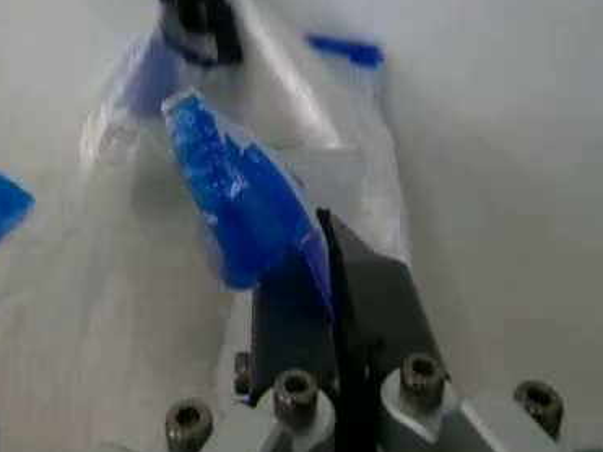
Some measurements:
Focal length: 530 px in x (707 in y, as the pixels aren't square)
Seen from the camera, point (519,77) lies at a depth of 406 mm.
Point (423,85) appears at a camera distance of 424 mm.
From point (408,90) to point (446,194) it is 78 mm.
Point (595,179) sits 427 mm from the camera.
